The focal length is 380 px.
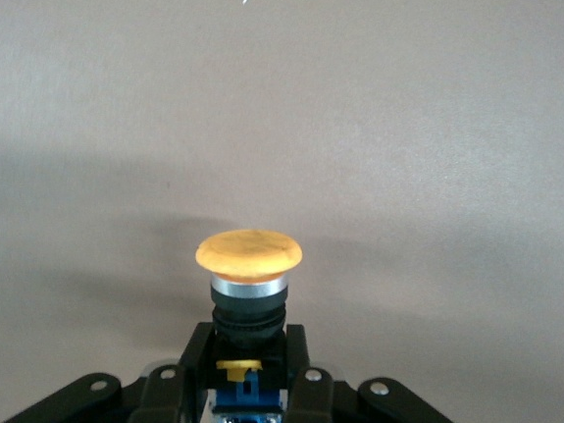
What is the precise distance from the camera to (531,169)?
9.11 inches

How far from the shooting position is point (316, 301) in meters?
0.229

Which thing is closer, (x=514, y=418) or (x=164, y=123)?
(x=164, y=123)

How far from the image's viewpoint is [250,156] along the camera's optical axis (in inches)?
8.49

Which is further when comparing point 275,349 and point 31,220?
point 31,220

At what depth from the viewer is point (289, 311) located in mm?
228

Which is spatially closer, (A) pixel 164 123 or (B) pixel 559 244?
(A) pixel 164 123

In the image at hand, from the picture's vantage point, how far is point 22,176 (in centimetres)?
20.6

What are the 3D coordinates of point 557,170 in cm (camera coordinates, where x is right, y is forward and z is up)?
(16.7, 23.3, 2.5)

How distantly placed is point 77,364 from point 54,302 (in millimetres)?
40

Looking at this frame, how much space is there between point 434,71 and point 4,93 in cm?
23.7

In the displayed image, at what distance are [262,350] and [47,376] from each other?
0.165 meters

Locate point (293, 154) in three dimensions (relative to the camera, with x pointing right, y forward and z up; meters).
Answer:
(0.007, 0.218, 0.032)

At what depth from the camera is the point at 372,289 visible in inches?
9.10

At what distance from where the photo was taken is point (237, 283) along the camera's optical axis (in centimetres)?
12.7

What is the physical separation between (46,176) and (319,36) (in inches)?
6.68

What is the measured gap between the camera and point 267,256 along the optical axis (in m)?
0.128

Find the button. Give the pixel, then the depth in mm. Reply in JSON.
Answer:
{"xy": [249, 273], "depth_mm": 124}
